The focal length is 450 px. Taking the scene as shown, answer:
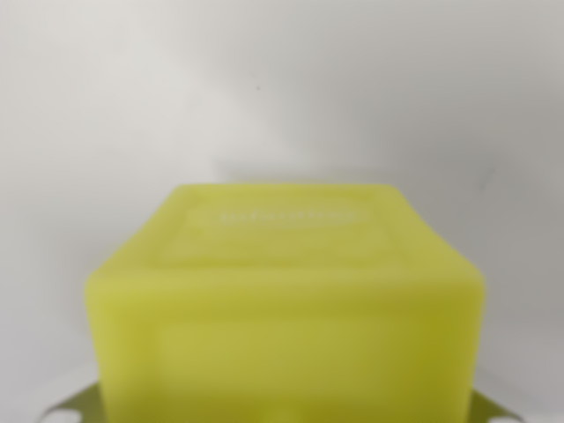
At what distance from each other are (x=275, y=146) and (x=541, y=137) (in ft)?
0.263

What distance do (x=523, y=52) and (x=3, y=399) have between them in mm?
208

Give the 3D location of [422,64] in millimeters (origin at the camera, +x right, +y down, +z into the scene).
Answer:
(39, -43, 130)

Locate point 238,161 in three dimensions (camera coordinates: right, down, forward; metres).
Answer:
(-0.016, -0.016, 0.138)

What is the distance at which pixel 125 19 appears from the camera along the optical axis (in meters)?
0.127

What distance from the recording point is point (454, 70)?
130 mm

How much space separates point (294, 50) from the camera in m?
0.129

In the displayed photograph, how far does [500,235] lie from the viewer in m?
0.144

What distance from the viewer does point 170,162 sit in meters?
0.138

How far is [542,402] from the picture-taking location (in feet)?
0.526

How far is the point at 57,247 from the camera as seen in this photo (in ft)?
0.478

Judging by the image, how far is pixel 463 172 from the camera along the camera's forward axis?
0.138 metres

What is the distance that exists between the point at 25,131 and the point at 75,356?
0.078m

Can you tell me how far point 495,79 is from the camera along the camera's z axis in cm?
13.1

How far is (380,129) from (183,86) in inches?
2.35

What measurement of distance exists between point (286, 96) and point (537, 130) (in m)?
0.076

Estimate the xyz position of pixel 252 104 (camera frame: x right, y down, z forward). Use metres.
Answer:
(-0.011, -0.032, 0.133)

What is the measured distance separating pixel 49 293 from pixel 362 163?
0.366 feet
